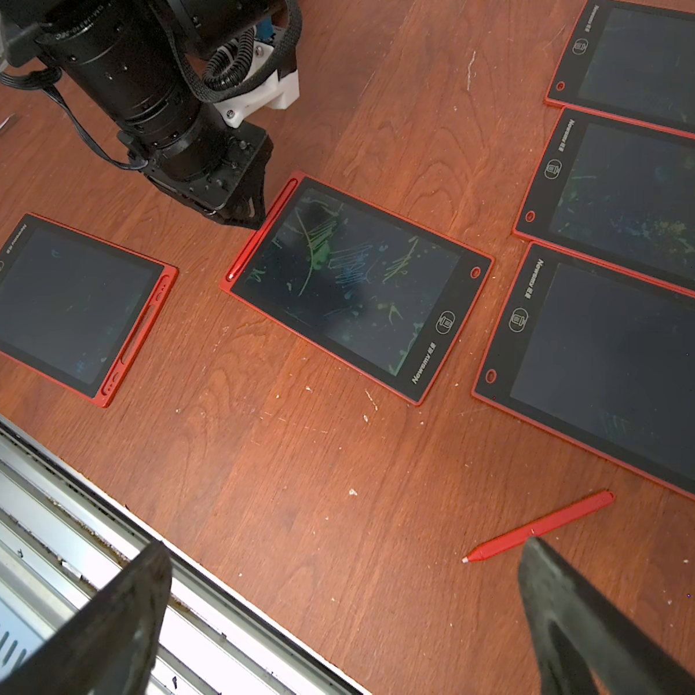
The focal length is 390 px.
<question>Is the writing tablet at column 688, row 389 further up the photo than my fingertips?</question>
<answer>yes</answer>
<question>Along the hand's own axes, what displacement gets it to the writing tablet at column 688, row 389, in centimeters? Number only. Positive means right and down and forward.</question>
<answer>25.4, 7.3, 19.0</answer>
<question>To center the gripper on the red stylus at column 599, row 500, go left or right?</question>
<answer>right</answer>
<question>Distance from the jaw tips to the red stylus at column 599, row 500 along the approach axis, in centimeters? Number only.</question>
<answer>14.3</answer>
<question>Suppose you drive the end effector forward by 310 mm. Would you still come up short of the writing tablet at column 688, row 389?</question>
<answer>no</answer>
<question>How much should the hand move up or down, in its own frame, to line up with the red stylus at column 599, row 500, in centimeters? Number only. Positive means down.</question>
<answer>13.2</answer>
